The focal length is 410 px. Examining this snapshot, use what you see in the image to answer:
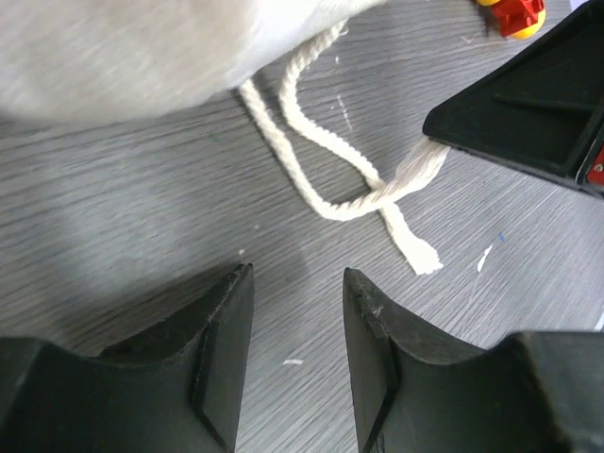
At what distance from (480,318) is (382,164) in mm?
131

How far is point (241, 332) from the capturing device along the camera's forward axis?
0.117 meters

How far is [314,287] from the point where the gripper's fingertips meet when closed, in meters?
0.027

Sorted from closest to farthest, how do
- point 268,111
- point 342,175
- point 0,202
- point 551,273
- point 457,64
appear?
point 0,202
point 268,111
point 342,175
point 457,64
point 551,273

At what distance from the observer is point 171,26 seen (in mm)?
46

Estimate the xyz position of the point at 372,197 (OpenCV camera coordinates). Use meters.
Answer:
(0.033, -0.014, 0.192)

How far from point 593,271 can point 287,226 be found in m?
0.399

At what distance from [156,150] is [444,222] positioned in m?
0.172

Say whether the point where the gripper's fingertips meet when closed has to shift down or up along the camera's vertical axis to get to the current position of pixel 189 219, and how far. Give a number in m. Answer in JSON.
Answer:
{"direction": "up", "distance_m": 0.021}

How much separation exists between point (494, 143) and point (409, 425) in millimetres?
139

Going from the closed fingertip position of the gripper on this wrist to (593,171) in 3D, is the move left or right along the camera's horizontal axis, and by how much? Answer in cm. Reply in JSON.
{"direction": "right", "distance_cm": 9.3}

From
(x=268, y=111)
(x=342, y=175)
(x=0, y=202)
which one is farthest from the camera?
(x=342, y=175)

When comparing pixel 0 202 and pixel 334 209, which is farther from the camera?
pixel 334 209

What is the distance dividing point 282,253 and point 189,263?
40mm

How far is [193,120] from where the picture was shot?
143mm

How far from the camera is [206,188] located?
5.71 inches

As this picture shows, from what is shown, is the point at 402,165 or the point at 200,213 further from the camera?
the point at 402,165

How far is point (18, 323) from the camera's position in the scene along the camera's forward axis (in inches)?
4.24

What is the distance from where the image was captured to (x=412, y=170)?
19.4 centimetres

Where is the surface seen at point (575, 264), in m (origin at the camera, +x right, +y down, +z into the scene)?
(0.260, 0.036, 0.383)

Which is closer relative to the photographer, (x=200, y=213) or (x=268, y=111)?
(x=200, y=213)

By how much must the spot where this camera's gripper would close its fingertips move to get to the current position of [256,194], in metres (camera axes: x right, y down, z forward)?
(-0.016, -0.031, 0.009)

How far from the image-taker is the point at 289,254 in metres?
0.167

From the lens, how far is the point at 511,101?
0.163 metres

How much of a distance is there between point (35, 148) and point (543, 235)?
357 millimetres

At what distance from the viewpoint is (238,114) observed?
15.5 cm

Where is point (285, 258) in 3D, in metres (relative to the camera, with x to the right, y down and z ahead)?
(-0.007, 0.013, 0.166)
